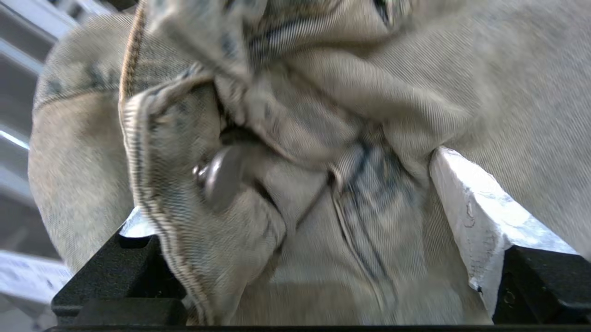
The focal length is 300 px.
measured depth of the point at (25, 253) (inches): 8.1
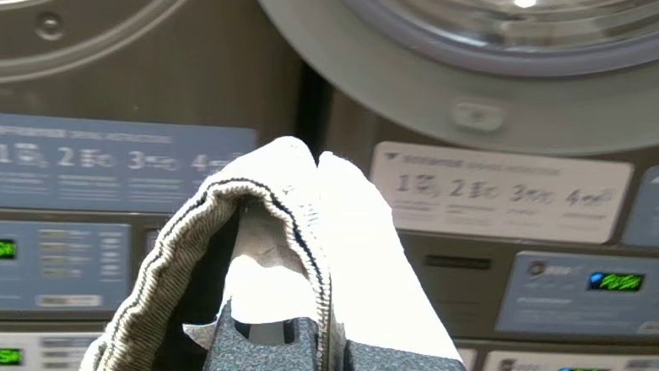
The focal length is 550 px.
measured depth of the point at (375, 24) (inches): 16.6
